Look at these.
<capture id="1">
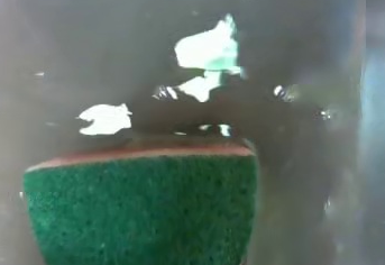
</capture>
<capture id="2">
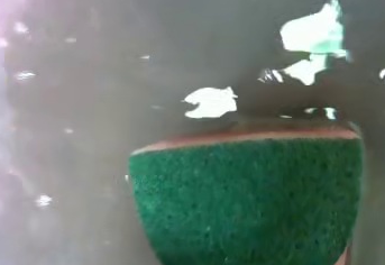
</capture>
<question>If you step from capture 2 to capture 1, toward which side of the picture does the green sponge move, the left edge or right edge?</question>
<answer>left edge</answer>
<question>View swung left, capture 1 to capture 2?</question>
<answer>yes</answer>
